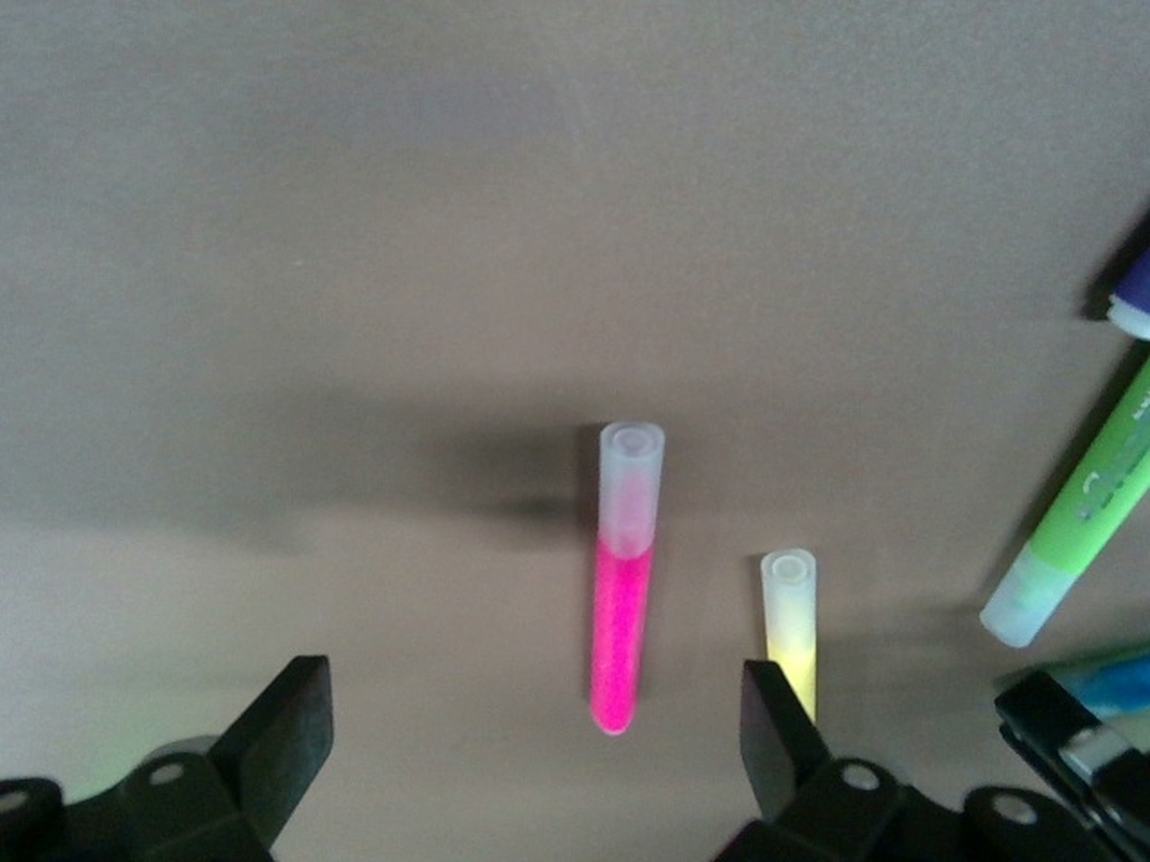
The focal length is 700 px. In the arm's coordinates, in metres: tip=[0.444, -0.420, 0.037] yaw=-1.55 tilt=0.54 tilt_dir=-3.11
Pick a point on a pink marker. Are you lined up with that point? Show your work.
Pink marker: pixel (620, 604)
Going straight down, the gripper lands at: (542, 552)
Offset right in the picture ≈ 0.023 m
Offset up in the picture ≈ -0.010 m
Picture right, in the arm's axes = (cos(yaw), sin(yaw)) = (cos(-1.55), sin(-1.55)) = (0.021, -1.000)
Picture up, in the arm's axes = (-sin(yaw), cos(yaw)) = (1.000, 0.021)
Move = offset right × picture right + offset up × picture up = 0.023 × (0.021, -1.000) + (-0.010) × (1.000, 0.021) = (-0.010, -0.023) m
Goal = tip + move = (0.444, -0.420) + (-0.010, -0.023) = (0.434, -0.443) m
Length of the move = √((-0.010)² + (-0.023)²) = 0.025 m
Lined up (within 0.02 m)? 0.025 ≥ 0.02, so no
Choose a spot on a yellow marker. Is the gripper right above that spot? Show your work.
Yellow marker: pixel (789, 620)
Going straight down, the gripper lands at: (542, 552)
Offset right in the picture ≈ 0.076 m
Offset up in the picture ≈ -0.025 m
Picture right, in the arm's axes = (cos(yaw), sin(yaw)) = (cos(-1.55), sin(-1.55)) = (0.021, -1.000)
Picture up, in the arm's axes = (-sin(yaw), cos(yaw)) = (1.000, 0.021)
Move = offset right × picture right + offset up × picture up = 0.076 × (0.021, -1.000) + (-0.025) × (1.000, 0.021) = (-0.023, -0.077) m
Goal = tip + move = (0.444, -0.420) + (-0.023, -0.077) = (0.421, -0.497) m
Length of the move = √((-0.023)² + (-0.077)²) = 0.080 m
Lined up (within 0.02 m)? 0.080 ≥ 0.02, so no
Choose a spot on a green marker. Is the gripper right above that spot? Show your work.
Green marker: pixel (1079, 521)
Going straight down, the gripper lands at: (542, 552)
Offset right in the picture ≈ 0.146 m
Offset up in the picture ≈ 0.016 m
Picture right, in the arm's axes = (cos(yaw), sin(yaw)) = (cos(-1.55), sin(-1.55)) = (0.021, -1.000)
Picture up, in the arm's axes = (-sin(yaw), cos(yaw)) = (1.000, 0.021)
Move = offset right × picture right + offset up × picture up = 0.146 × (0.021, -1.000) + 0.016 × (1.000, 0.021) = (0.019, -0.146) m
Goal = tip + move = (0.444, -0.420) + (0.019, -0.146) = (0.463, -0.566) m
Length of the move = √(0.019² + (-0.146)²) = 0.147 m
Lined up (within 0.02 m)? 0.147 ≥ 0.02, so no
